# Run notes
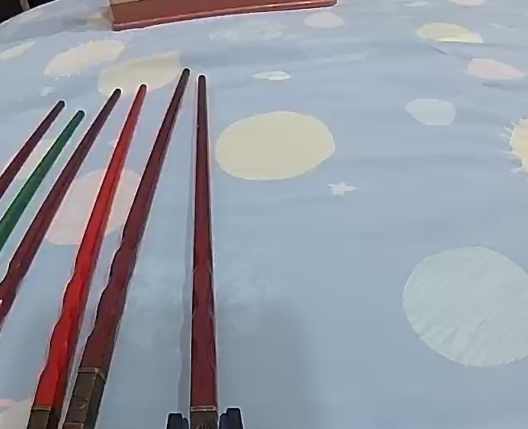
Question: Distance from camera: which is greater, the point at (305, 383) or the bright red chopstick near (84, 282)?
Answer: The bright red chopstick near (84, 282).

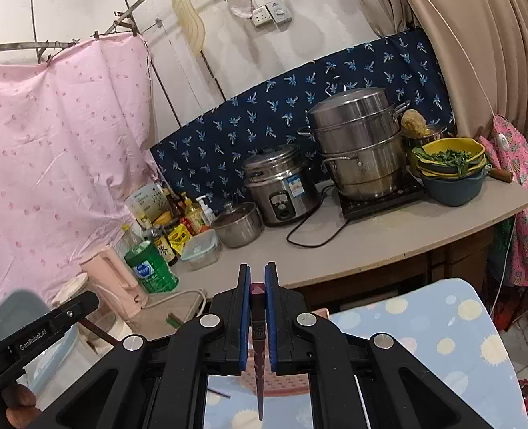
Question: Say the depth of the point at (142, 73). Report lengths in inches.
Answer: 40.8 inches.

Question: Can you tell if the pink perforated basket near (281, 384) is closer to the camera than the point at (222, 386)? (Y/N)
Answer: Y.

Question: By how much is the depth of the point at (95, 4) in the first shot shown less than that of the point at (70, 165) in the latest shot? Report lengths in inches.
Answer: 9.8 inches.

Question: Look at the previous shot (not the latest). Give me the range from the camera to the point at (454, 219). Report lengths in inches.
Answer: 6.9 inches.

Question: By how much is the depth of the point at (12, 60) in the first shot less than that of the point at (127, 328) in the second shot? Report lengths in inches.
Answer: 8.6 inches.

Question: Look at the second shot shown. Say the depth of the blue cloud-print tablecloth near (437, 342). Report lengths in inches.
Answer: 12.4 inches.

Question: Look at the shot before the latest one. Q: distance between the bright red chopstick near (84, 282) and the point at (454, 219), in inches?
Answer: 5.3 inches.

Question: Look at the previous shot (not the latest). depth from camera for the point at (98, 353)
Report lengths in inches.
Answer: 5.5 inches.

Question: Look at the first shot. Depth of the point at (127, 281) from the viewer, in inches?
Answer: 6.5 inches.

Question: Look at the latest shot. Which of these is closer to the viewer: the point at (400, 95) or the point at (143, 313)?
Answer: The point at (143, 313).

